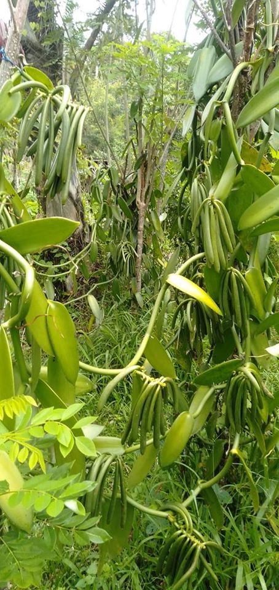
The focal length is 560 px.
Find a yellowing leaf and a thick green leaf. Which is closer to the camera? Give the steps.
Yellowing leaf: at (193, 291), depth ≈ 118.2 cm
Thick green leaf: at (63, 339), depth ≈ 106.4 cm
Compare the depths: 106.4 < 118.2
Answer: thick green leaf
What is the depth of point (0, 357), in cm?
98.0
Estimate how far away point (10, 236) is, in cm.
102.1
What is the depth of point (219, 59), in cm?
161.1
